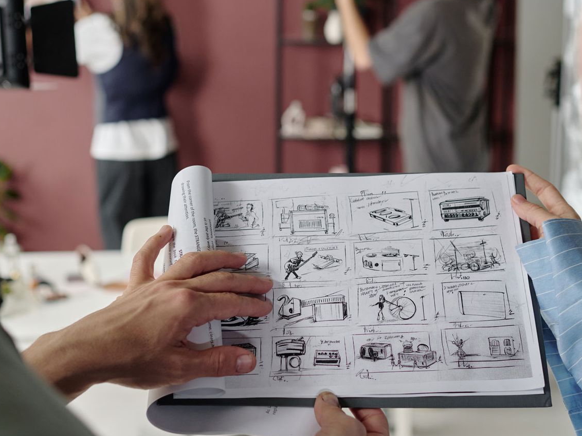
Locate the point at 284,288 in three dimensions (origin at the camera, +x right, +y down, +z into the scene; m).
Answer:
(-0.01, 0.09, 0.85)

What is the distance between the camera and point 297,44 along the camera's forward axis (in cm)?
378

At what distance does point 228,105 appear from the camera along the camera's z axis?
154 inches

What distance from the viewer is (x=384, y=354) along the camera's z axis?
2.69 feet

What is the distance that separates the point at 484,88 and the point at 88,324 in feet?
7.93

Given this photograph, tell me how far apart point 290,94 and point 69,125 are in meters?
1.28

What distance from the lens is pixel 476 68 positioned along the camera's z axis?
281 cm

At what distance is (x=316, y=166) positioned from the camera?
3923 mm

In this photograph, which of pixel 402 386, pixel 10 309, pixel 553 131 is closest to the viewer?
pixel 402 386

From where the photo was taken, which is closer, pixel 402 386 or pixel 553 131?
pixel 402 386

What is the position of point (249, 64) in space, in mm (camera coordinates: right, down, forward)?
(-233, -855, 3862)

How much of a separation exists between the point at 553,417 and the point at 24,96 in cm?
320

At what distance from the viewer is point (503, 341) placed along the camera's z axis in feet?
2.67

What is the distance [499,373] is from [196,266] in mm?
374

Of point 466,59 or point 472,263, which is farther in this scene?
point 466,59

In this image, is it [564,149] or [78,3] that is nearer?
[564,149]

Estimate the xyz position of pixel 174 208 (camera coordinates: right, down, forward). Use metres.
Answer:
(-0.14, -0.01, 0.87)

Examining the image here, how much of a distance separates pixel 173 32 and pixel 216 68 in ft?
1.36

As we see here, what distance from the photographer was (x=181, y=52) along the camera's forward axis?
388cm

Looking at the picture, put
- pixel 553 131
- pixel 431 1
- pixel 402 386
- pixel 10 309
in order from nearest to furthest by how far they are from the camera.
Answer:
pixel 402 386 → pixel 10 309 → pixel 431 1 → pixel 553 131

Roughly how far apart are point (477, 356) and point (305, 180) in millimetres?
302

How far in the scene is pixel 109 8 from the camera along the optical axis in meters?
3.90

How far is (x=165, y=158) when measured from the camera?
11.2 ft
